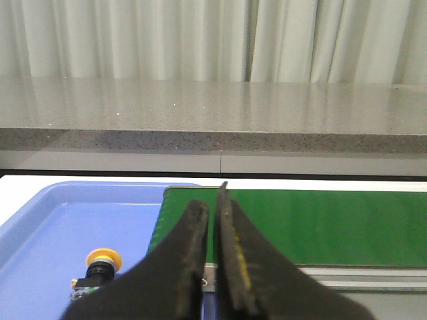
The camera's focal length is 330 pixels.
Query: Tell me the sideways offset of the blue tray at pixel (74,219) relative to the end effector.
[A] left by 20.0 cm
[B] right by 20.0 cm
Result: [A]
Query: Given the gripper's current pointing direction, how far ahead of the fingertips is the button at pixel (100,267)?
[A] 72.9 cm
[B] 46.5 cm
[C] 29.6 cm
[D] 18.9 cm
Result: [D]
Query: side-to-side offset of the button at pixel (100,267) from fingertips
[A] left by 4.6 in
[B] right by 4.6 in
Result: [A]
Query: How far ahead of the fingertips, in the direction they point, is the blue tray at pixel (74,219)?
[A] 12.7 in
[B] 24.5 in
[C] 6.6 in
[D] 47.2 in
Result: [A]
